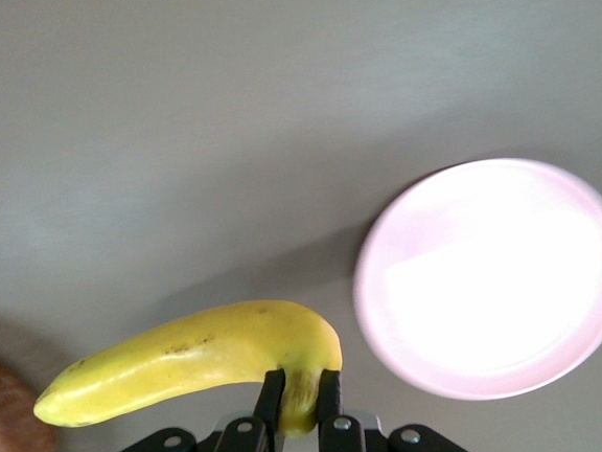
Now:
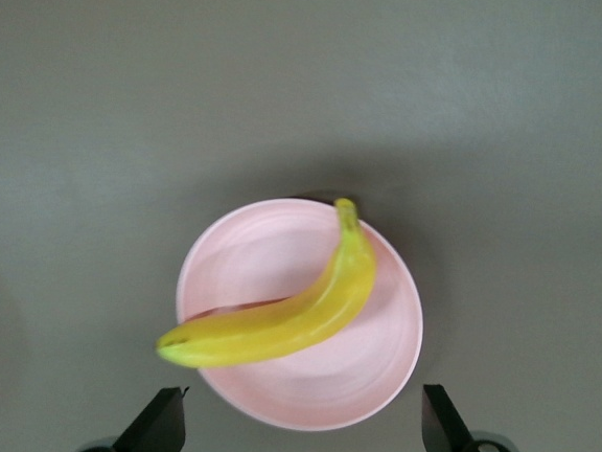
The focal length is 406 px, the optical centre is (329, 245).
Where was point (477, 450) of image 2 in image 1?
on the gripper
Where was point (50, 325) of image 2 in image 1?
hidden
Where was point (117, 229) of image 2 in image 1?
[270, 232]
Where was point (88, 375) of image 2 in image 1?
[247, 392]
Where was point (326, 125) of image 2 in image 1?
[495, 82]
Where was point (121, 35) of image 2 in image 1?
[261, 24]
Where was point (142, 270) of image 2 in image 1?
[301, 270]
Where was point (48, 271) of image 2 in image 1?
[194, 291]
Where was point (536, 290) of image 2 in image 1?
out of view
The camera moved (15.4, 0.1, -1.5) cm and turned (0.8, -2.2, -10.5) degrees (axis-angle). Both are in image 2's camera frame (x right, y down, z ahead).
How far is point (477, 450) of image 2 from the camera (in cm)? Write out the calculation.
Match in image 1: it moves with the camera, so can't triangulate
Estimated depth: about 10.4 cm
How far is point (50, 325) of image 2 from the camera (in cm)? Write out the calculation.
Match in image 1: hidden, so can't triangulate
Estimated depth: about 39.6 cm
